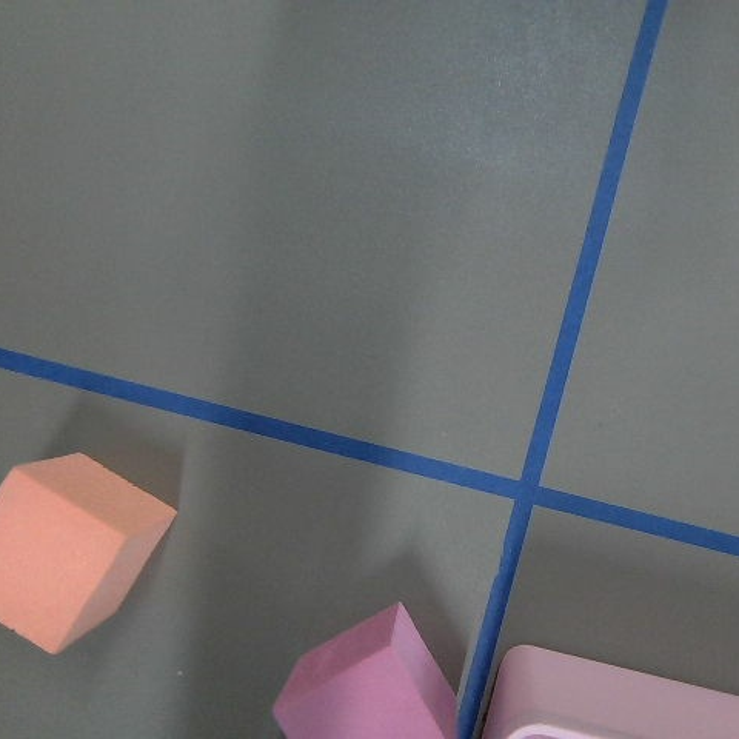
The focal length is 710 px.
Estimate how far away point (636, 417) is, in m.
0.369
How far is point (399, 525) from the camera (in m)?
0.369
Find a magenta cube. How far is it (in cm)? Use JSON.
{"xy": [373, 684], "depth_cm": 31.0}
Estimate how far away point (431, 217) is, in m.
0.366
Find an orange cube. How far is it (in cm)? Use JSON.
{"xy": [65, 538], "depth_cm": 31.0}
